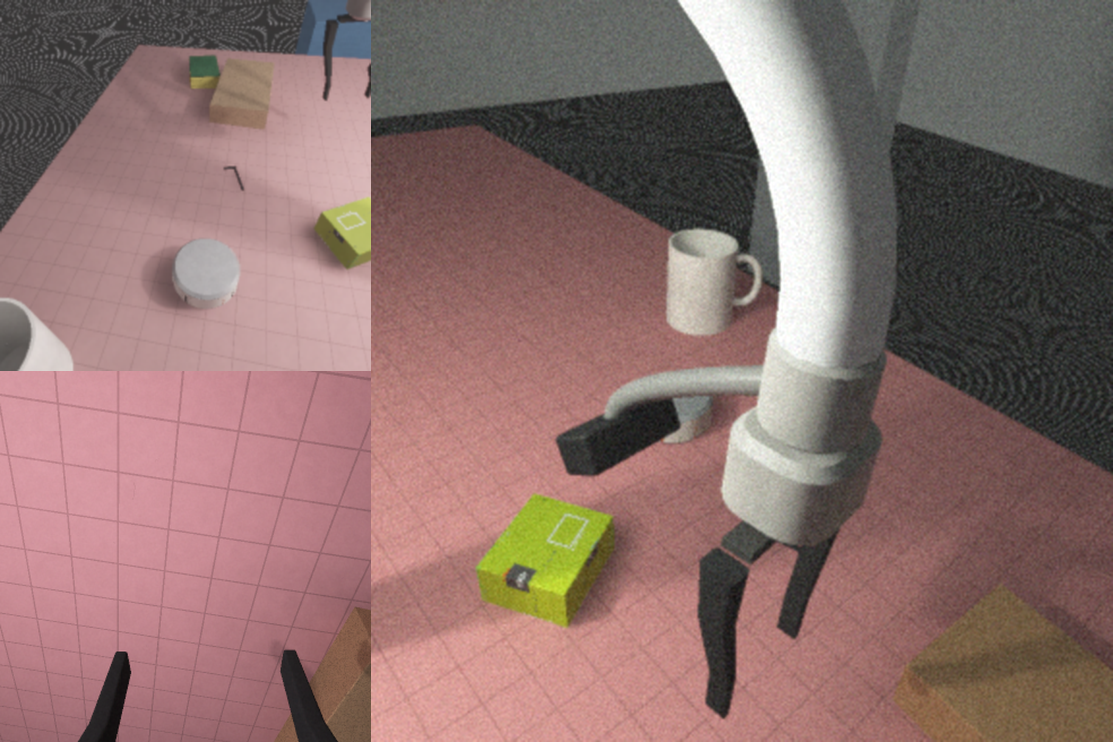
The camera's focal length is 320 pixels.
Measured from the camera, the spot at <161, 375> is 17.5 cm away.
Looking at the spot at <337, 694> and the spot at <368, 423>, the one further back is the spot at <337, 694>.
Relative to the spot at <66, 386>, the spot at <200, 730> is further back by 16.8 cm.
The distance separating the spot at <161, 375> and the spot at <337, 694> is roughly 25.1 cm.
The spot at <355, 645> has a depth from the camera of 23.0 cm.
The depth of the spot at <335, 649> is 25.7 cm.
